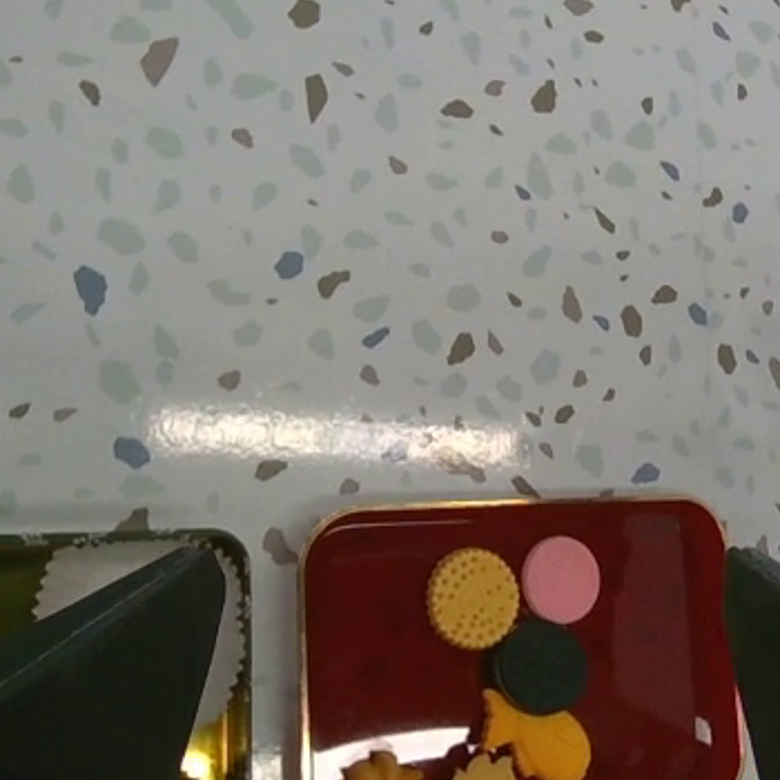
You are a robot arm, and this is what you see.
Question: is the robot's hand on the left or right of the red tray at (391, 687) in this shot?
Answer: right

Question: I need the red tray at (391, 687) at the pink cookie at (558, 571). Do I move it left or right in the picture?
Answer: right

